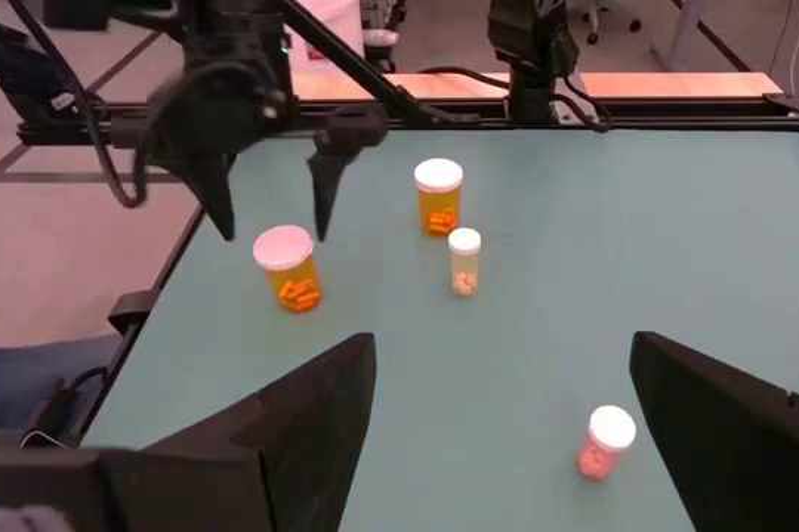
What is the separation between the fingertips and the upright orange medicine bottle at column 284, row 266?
30.0 cm

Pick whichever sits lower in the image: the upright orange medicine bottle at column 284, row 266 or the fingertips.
the fingertips

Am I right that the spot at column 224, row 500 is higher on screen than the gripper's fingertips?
no

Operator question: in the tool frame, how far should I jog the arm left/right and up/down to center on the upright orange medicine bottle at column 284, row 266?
left by 14.5 cm, down by 7.4 cm

